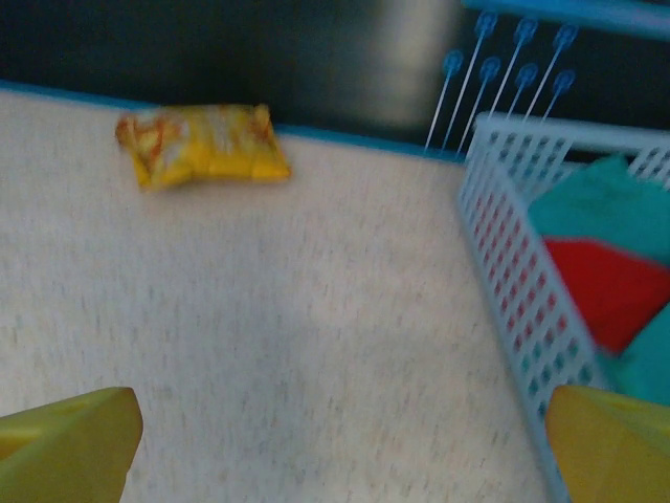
Distance between the basket wall at (503, 272) and pixel (343, 77) please
Measure in cm. -> 26.1 cm.
how much further is pixel (343, 77) than the basket wall at (503, 272) from the cam
Measure in cm. -> 13.7 cm.
I want to know how far pixel (208, 177) is from the camera. Measure in cm. -> 36.9 cm.
Camera-to-pixel (506, 255) range, in cm? -> 27.6 cm.
So how much further back is pixel (408, 62) than pixel (437, 468), then, in cm? -> 17.5 cm.
Camera-to-pixel (421, 391) range, in cm? -> 25.7 cm.
distance from pixel (153, 332) to pixel (208, 177), in cm? -> 16.1 cm.
Let me know the depth of pixel (153, 332). Measure in cm. -> 26.1 cm.
